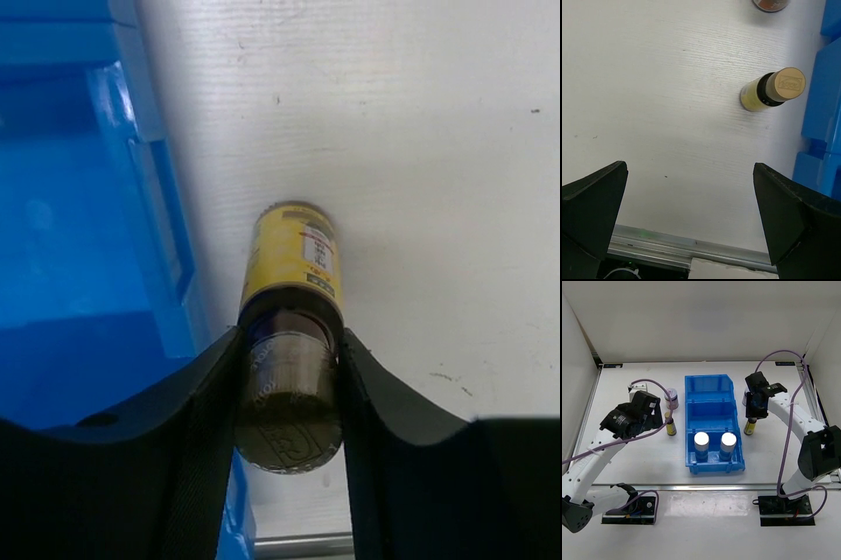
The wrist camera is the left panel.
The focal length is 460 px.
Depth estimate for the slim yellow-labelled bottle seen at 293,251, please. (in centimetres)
approximately 18 cm

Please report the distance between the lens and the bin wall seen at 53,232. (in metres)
approximately 0.25 m

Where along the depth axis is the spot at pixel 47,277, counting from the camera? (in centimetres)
approximately 26 cm

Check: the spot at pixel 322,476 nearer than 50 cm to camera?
yes

